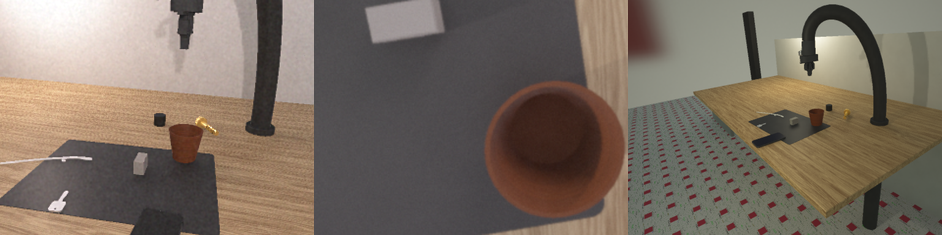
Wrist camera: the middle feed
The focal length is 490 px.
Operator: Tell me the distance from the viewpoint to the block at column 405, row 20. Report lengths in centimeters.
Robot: I'd estimate 33.1 cm.
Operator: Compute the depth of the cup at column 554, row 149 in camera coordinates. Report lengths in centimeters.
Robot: About 36.7 cm.
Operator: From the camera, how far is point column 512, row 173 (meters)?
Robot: Somewhere near 0.330 m.
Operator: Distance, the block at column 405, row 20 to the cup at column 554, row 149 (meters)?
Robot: approx 0.142 m
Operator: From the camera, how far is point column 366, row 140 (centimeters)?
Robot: I'd estimate 38.2 cm.
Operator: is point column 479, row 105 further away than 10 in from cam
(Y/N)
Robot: Y
